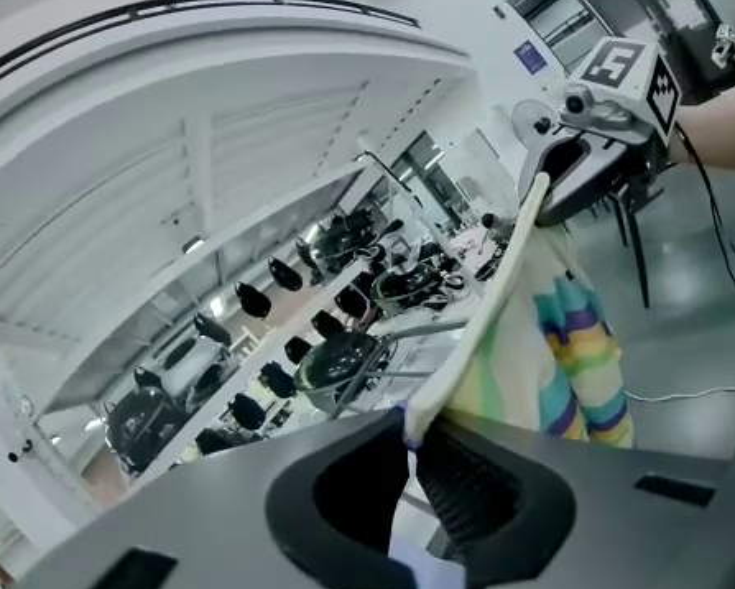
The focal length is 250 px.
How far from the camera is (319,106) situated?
2.259 m

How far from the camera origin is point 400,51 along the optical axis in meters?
1.740

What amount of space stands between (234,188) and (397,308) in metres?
2.335

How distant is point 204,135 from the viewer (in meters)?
1.360

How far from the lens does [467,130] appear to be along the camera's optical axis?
11.606 feet

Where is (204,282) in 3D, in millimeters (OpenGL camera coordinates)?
(-819, 55, -1170)

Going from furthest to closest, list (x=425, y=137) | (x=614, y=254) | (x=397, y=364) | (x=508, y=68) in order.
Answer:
(x=425, y=137) → (x=508, y=68) → (x=614, y=254) → (x=397, y=364)

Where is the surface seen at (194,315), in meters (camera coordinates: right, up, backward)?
(-0.973, -0.120, -1.295)

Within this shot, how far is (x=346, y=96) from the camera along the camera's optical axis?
237.1 cm

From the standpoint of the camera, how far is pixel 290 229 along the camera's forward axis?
159.6 cm

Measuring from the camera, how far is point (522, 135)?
281.8cm

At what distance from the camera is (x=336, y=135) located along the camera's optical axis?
122.11 inches

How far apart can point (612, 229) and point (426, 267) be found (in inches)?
73.41

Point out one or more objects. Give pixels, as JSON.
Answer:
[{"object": "garment", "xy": [582, 354]}]

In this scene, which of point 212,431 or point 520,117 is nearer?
point 212,431

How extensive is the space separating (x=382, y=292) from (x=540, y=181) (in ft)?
4.472

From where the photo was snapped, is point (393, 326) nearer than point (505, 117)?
Yes

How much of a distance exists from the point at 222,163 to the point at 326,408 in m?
2.288
